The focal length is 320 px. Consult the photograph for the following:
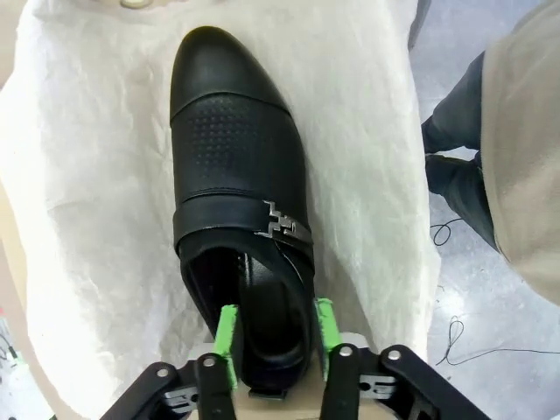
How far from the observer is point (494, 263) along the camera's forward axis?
1.08 m

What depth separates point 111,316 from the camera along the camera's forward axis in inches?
7.76

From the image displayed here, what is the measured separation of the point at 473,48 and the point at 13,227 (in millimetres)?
1505

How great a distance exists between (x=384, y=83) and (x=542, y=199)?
22.7 centimetres

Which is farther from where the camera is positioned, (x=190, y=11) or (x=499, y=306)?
(x=499, y=306)

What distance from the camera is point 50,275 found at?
0.29 m

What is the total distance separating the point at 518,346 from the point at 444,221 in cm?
82.3

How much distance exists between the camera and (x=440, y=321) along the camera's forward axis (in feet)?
3.79

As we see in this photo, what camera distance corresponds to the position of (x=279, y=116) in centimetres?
20.3

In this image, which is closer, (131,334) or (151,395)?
(151,395)

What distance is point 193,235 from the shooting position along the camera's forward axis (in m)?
0.16

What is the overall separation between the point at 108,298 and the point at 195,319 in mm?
72

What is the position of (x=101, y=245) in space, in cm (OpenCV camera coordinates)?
(-12.3, 1.9, 19.7)

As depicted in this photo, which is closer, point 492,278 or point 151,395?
point 151,395

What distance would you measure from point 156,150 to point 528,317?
1.62 m

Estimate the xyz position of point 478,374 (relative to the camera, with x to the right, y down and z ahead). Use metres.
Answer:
(0.970, 0.762, 1.184)

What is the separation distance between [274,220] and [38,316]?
325 millimetres

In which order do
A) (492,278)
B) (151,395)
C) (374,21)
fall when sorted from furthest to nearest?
(492,278) → (374,21) → (151,395)

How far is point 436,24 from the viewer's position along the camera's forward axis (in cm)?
99.7

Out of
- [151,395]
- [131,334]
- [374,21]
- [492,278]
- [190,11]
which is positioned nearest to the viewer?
[151,395]

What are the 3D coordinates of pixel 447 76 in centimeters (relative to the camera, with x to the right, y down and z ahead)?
(66.6, -55.5, 103.7)

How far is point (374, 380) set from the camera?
90 mm

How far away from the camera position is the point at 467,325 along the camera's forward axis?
114.4 centimetres
